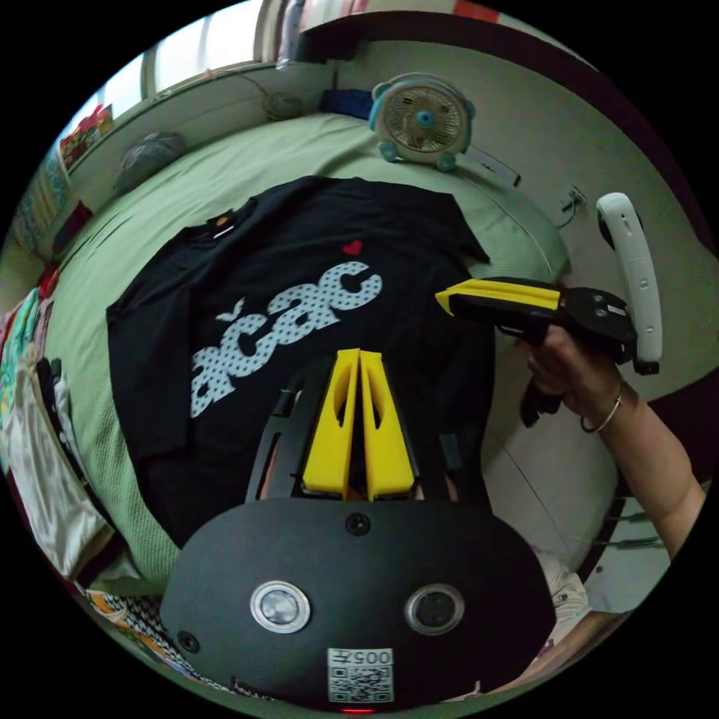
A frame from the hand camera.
Figure out whether pixel column 266, row 517 or pixel column 478, row 255 is nearer the camera.
Answer: pixel column 266, row 517
What's farther from the viewpoint: pixel column 421, row 293 or pixel column 346, row 195?
Answer: pixel column 346, row 195
I need to know which is nearer the camera, pixel column 337, row 260 or pixel column 314, row 511.
Answer: pixel column 314, row 511
